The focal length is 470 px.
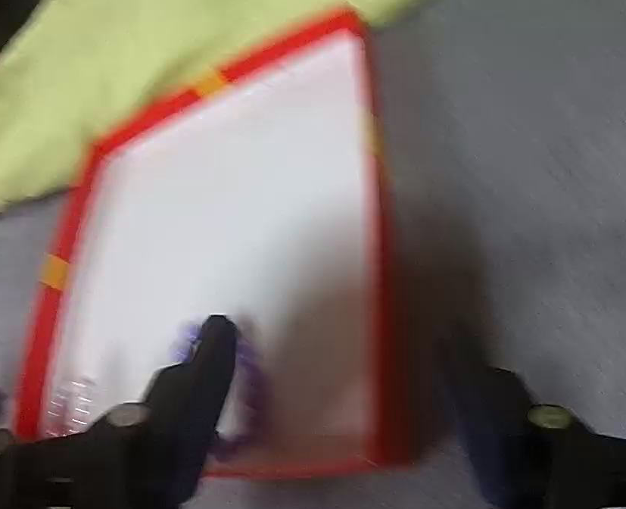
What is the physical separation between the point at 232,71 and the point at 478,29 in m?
0.181

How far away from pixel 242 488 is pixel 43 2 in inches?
43.58

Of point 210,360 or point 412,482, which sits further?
point 412,482

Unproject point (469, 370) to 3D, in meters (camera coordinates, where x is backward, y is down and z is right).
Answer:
(-0.095, 0.026, 0.034)

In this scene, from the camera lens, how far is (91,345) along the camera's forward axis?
28.8 cm

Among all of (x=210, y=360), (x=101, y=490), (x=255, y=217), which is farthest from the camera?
(x=255, y=217)

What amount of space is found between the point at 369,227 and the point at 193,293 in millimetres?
107

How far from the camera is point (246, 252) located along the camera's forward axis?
0.804ft

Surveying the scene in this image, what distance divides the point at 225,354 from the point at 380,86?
20.8 centimetres

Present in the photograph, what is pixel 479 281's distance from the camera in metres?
0.175

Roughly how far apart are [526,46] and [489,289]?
0.478 ft

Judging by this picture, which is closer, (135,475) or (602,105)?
(135,475)

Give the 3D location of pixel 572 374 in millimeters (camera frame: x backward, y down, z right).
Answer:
(-139, 44, 88)

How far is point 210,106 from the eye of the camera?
0.347m

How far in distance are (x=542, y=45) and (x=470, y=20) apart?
0.190 ft

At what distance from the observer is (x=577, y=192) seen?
0.169m

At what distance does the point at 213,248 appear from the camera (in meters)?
0.261

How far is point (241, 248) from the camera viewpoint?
0.249 m

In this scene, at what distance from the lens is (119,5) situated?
1.188 feet

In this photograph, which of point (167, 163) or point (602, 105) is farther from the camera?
point (167, 163)

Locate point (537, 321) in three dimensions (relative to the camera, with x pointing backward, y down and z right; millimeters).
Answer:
(-155, 26, 81)

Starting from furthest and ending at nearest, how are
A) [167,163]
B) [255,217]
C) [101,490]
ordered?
1. [167,163]
2. [255,217]
3. [101,490]

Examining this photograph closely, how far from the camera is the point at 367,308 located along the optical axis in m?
0.191
